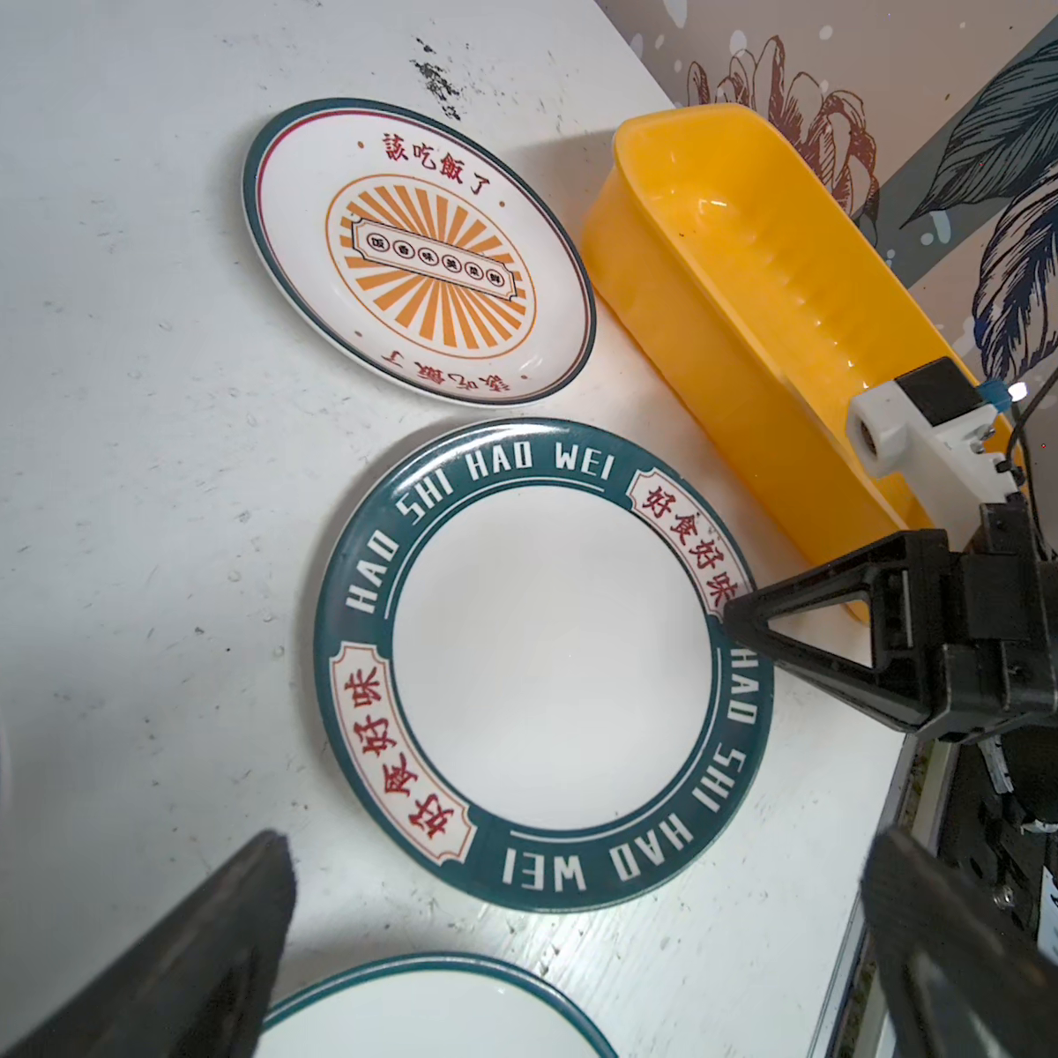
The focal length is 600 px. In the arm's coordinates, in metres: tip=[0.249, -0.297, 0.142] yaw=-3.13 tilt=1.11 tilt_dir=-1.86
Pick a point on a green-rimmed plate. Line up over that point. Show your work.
Green-rimmed plate: pixel (547, 707)
Going straight down, the gripper lands at: (365, 891)
Offset right in the image ≈ 0.063 m
Offset up in the image ≈ 0.061 m
Image right, in the arm's axes = (cos(yaw), sin(yaw)) = (cos(-3.13), sin(-3.13)) = (-1.000, -0.012)
Image up, in the arm's axes = (-sin(yaw), cos(yaw)) = (0.012, -1.000)
Move = offset right × image right + offset up × image up = 0.063 × (-1.000, -0.012) + 0.061 × (0.012, -1.000) = (-0.062, -0.062) m
Target = tip + move = (0.249, -0.297) + (-0.062, -0.062) = (0.187, -0.359) m
Length of the move = √((-0.062)² + (-0.062)²) = 0.088 m
Already lined up (within 0.02 m)? 0.088 ≥ 0.02, so no
